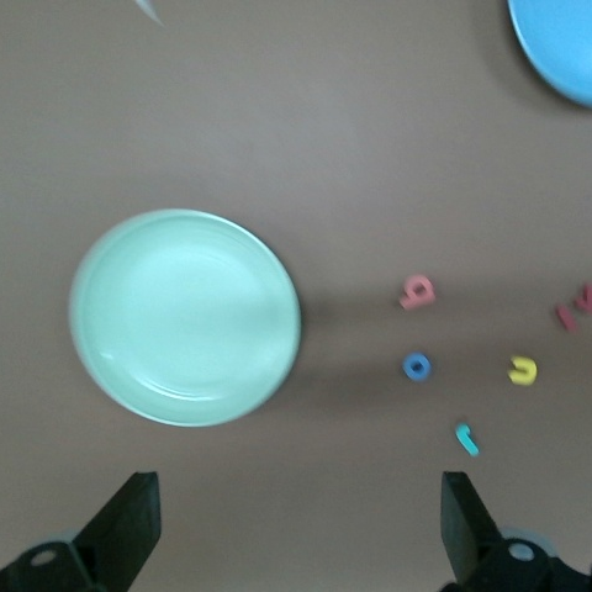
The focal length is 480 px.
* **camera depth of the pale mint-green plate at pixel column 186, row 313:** 44.6 centimetres
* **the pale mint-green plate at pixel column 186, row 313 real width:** 20.1 centimetres
